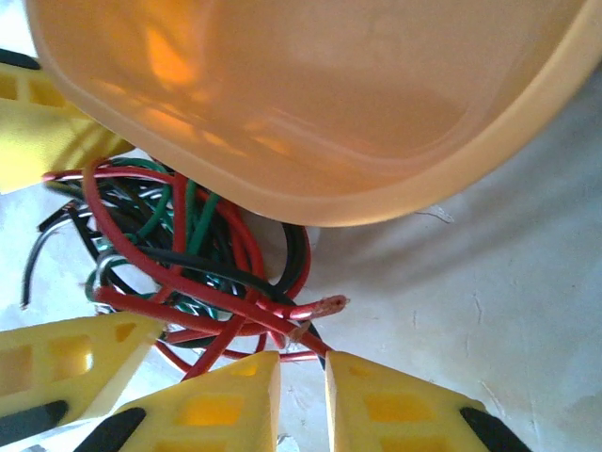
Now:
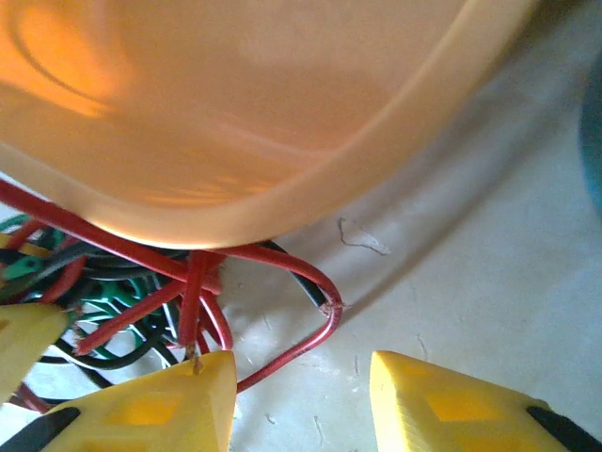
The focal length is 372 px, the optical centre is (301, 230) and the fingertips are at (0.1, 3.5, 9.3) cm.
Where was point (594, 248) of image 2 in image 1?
out of view
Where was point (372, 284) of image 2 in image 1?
[435, 249]
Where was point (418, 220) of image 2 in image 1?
[483, 194]
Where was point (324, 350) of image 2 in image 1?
[386, 305]
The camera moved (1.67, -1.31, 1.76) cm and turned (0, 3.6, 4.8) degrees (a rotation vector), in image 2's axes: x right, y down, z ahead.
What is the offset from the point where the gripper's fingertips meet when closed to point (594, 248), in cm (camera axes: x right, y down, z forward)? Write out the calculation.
Same point in image 1: out of view, so can't triangulate
Estimated depth ≈ 8.7 cm
Right of the camera = (x - centre x) * depth / focal length = (594 - 301) * 8.7 / 372 = 6.9 cm
Down from the camera = (y - centre y) * depth / focal length = (248 - 230) * 8.7 / 372 = 0.4 cm
From the fingertips = (right, down, depth) - fingertips = (6.9, 0.4, 8.7) - (0.1, 3.5, 9.3) = (6.8, -3.1, -0.6) cm
Would the fingertips close on that exact spot? no
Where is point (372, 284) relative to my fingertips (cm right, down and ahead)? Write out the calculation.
Same point in image 1: (435, 249)
Lens distortion: small
Without the rotation = (435, 249) rotated by (0, -3.6, -4.8) degrees = (410, 239)
Parallax in y = 239 - 284 = -45 px
Pixels from centre = 239 - 230 = 9 px
Depth = (focal length * move down - pixels from centre * move ahead) / parallax = (372 * (-1.31) - 9 * 1.76) / (-45) = (-487.32 - 15.84) / (-45) = -503.16 / (-45) = 11.2 cm
Right of the camera = (x - centre x) * depth / focal length = (372 - 301) * 11.2 / 372 = 2.1 cm
Down from the camera = (y - centre y) * depth / focal length = (284 - 230) * 11.2 / 372 = 1.6 cm
From the fingertips = (right, down, depth) - fingertips = (2.1, 1.6, 11.2) - (0.1, 3.5, 9.3) = (2.0, -1.9, 1.9) cm
Would the fingertips close on that exact spot? no
